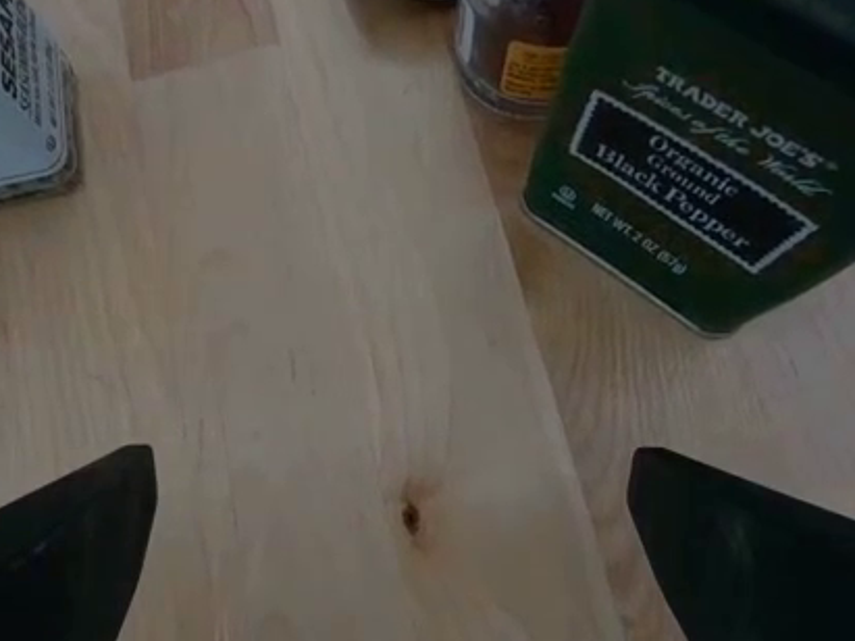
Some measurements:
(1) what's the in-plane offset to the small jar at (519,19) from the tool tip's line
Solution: right 2.8 cm; up 7.5 cm
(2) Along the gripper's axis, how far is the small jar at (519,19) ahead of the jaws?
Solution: about 6.0 cm
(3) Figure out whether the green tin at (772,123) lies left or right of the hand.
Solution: right
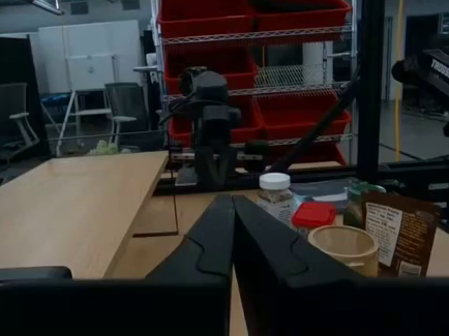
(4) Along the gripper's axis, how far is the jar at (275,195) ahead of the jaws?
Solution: about 33.7 cm
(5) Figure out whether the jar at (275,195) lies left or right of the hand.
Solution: right
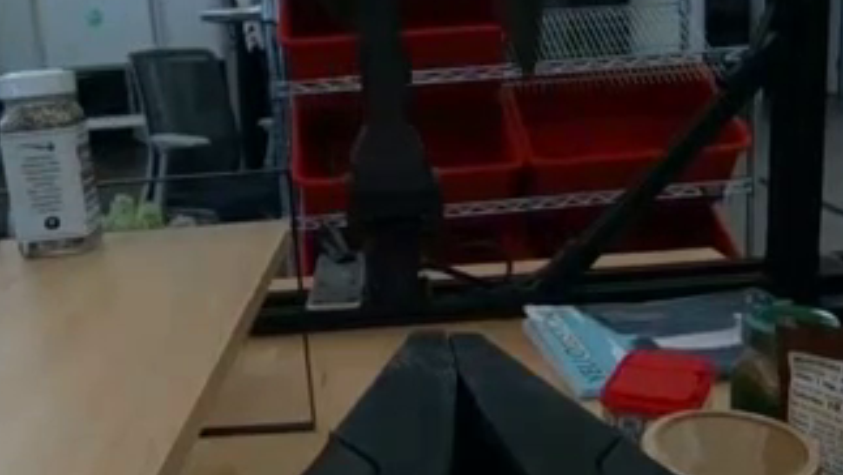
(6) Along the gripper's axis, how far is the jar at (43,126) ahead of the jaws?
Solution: about 36.8 cm
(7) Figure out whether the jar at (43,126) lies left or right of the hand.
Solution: left
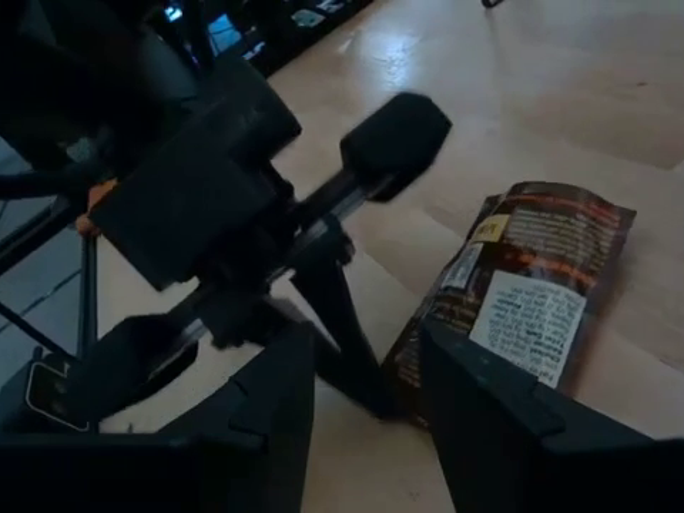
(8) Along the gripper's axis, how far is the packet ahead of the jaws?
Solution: about 8.6 cm
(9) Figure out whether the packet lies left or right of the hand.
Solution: right
